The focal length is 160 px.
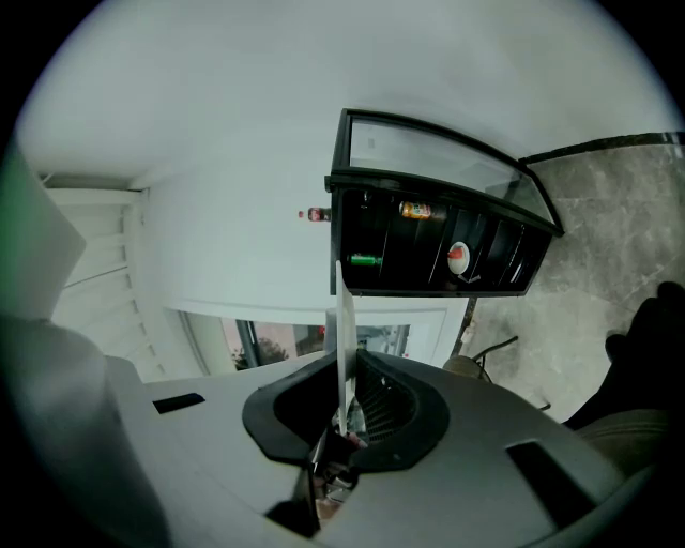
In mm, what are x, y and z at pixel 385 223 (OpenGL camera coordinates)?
(143, 201, -615)

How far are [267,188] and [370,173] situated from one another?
25.53 inches

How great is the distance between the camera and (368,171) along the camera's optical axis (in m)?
0.32

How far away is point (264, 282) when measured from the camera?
2.878 feet

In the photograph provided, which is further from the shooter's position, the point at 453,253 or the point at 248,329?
the point at 248,329

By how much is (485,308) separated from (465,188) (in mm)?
962

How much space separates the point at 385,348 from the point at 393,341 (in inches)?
4.25

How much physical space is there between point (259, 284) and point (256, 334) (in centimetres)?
73.2

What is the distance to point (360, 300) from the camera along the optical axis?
0.93 m

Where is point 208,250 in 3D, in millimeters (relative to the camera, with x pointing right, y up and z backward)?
(-874, 143, -808)

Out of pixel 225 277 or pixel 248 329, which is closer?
pixel 225 277

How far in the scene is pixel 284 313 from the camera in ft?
3.06

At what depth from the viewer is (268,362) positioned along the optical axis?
1397 mm

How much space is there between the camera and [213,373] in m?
1.32

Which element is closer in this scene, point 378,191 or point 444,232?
point 378,191

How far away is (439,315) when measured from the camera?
3.238ft

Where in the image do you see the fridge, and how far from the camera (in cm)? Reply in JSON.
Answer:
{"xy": [439, 250], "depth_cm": 72.0}

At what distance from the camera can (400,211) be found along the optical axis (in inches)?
23.09

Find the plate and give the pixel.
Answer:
(345,321)
